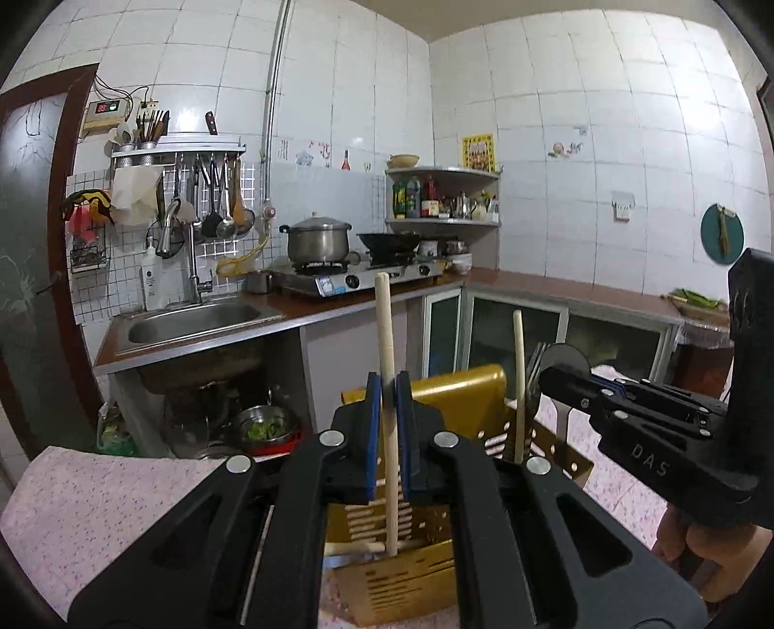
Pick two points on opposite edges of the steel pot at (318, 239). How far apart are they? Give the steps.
Physical span ≈ 22.9 cm
Edge pixels: (288, 241), (347, 235)
Apparent span = sqrt((347 - 288)^2 + (241 - 235)^2) = 59 px
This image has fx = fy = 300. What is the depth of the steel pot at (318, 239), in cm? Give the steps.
Distance = focal length * physical span / apparent span = 300 * 22.9 / 59 = 116.4 cm
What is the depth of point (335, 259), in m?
1.117
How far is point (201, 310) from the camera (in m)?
0.914
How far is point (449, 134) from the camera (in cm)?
191.8
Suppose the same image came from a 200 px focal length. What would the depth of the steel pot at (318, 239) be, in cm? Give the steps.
Distance = focal length * physical span / apparent span = 200 * 22.9 / 59 = 77.6 cm
